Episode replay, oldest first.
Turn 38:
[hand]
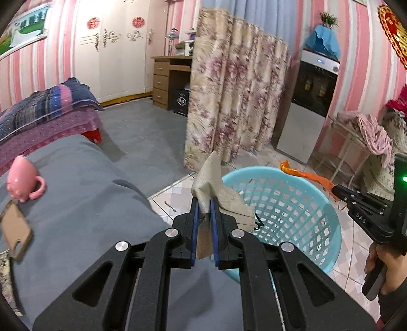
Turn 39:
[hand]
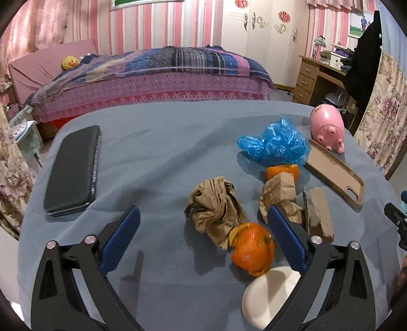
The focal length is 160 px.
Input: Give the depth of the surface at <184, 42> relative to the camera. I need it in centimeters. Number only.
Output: 218.5
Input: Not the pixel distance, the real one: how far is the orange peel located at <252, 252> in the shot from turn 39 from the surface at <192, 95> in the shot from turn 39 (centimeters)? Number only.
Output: 105.1
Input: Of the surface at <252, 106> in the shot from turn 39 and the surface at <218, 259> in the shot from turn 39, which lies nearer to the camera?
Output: surface at <218, 259> in the shot from turn 39
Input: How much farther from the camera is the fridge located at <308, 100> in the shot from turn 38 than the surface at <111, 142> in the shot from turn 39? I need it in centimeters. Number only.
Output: 86.2
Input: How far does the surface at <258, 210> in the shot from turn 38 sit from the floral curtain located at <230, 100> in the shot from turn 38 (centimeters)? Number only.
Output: 63.1
